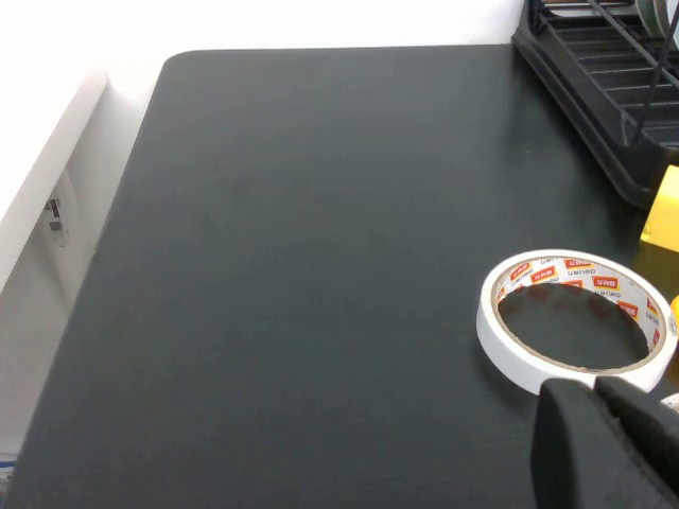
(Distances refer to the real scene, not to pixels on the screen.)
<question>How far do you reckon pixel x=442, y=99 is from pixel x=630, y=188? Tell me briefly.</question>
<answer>About 0.178 meters, straight-line.</answer>
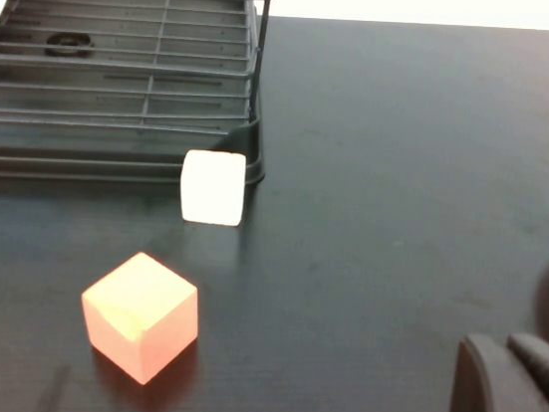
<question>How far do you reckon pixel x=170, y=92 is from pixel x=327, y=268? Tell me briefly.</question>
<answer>About 0.190 meters, straight-line.</answer>
